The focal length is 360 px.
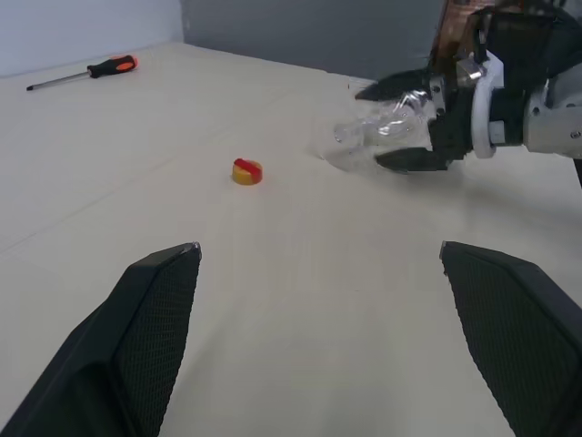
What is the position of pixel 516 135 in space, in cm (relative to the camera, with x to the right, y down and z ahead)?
(17.6, -6.8, 27.7)

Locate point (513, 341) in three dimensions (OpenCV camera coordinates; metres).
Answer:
(0.044, 0.024, 0.071)

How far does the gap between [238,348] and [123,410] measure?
0.469 feet

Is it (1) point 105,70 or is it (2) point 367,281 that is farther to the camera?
(1) point 105,70

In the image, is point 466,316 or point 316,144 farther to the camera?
point 316,144

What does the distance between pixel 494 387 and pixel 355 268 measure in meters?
0.180

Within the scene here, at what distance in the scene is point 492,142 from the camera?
0.935 feet

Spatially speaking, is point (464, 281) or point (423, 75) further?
point (423, 75)

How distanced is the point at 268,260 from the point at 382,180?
0.529 feet

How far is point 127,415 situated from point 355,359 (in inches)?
6.17

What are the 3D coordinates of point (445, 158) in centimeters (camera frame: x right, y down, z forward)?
(13.5, -5.6, 31.4)

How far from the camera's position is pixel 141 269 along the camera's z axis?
77 mm

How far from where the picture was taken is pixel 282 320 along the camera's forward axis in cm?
21.8

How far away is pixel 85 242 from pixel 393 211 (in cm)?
24.9

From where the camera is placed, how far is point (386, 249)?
0.276 m

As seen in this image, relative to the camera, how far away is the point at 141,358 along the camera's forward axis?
6.5cm

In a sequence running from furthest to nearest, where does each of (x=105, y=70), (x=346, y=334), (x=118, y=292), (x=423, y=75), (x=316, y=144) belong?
(x=105, y=70), (x=316, y=144), (x=423, y=75), (x=346, y=334), (x=118, y=292)

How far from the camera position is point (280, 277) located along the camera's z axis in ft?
0.807

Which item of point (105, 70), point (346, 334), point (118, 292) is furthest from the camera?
point (105, 70)

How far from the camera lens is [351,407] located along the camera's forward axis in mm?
176

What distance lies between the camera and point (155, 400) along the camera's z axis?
72 mm

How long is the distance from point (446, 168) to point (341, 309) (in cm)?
18.1

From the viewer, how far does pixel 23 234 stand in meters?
0.265
